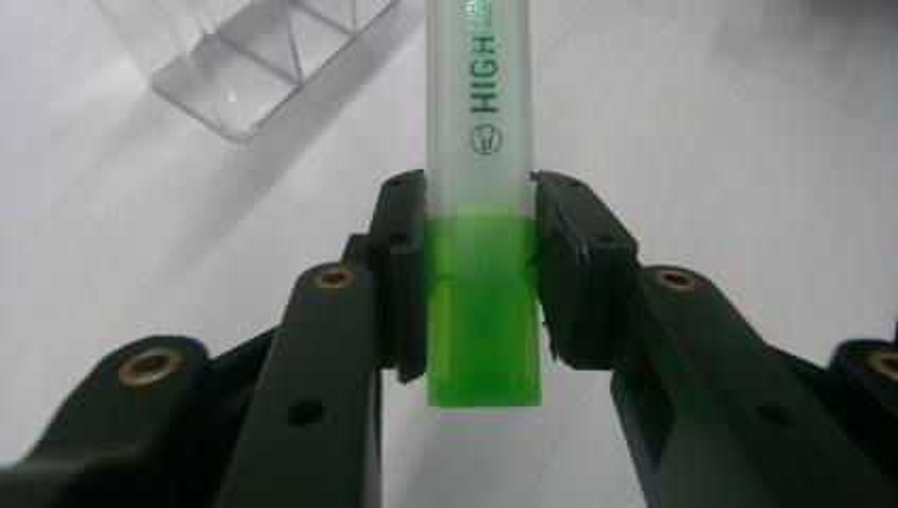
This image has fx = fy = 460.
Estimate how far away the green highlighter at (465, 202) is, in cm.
9.4
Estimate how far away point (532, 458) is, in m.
0.17
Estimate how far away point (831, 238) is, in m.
0.22
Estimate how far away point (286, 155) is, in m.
0.21
